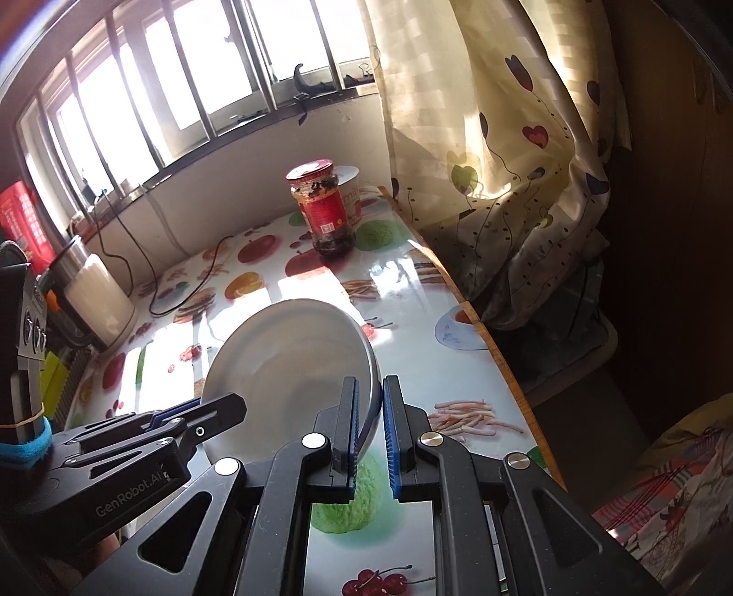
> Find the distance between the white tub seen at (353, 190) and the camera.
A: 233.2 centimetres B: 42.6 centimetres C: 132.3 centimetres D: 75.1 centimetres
B
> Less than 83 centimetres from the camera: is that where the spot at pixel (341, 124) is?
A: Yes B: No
A
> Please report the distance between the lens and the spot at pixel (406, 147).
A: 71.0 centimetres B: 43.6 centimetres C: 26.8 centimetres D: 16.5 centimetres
B
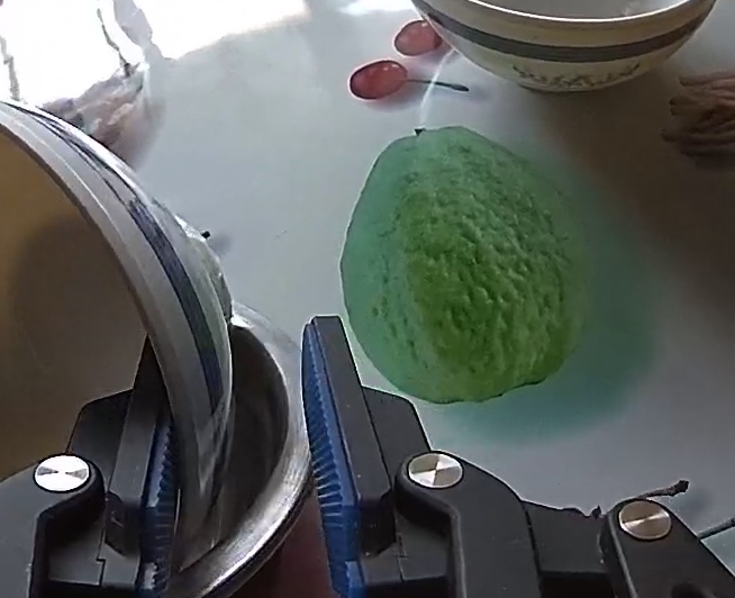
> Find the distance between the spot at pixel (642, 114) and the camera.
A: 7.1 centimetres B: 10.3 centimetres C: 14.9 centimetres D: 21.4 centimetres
D
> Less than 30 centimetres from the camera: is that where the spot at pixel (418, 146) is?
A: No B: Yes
B
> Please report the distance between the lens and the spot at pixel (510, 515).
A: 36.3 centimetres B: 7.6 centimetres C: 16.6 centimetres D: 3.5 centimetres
B
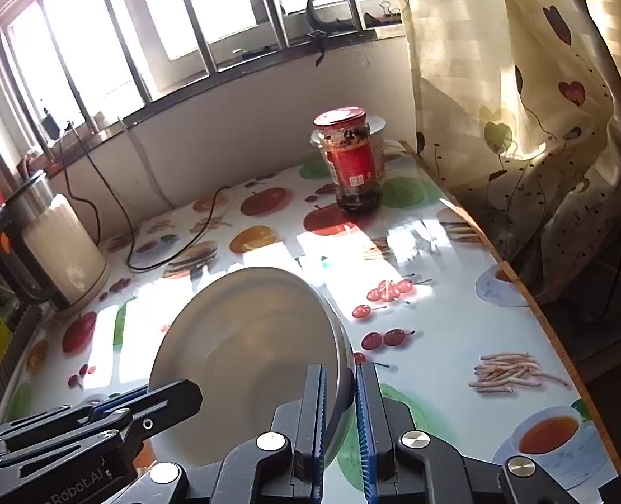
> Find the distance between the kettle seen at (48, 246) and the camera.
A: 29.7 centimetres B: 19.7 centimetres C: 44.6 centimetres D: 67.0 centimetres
C
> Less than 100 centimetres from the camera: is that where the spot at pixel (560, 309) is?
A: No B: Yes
B
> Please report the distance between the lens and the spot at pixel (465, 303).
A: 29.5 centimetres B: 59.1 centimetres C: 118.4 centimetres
A
